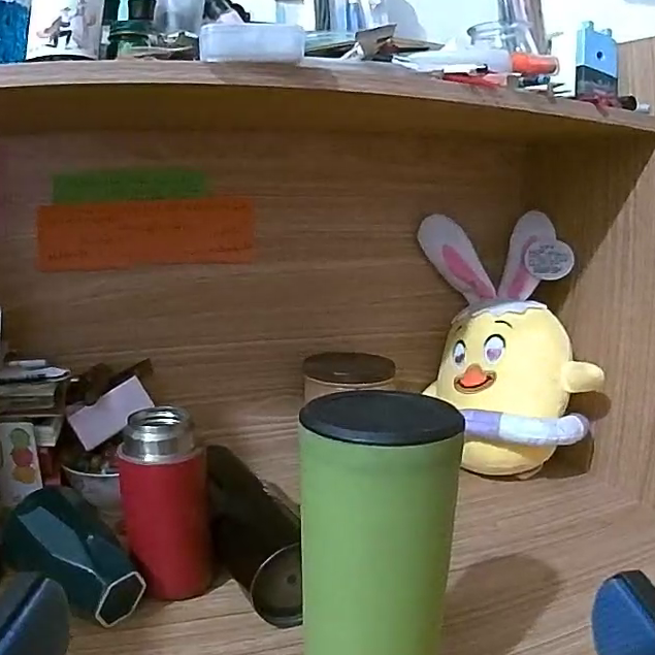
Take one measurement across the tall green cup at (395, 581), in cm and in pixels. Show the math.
Actual size ≈ 6.0 cm
Edge pixels: (302, 581), (446, 581)
Size in the image = 446 − 302 = 144 px
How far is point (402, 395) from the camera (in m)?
0.267
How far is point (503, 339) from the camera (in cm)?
60.2
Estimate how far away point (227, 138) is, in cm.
57.0
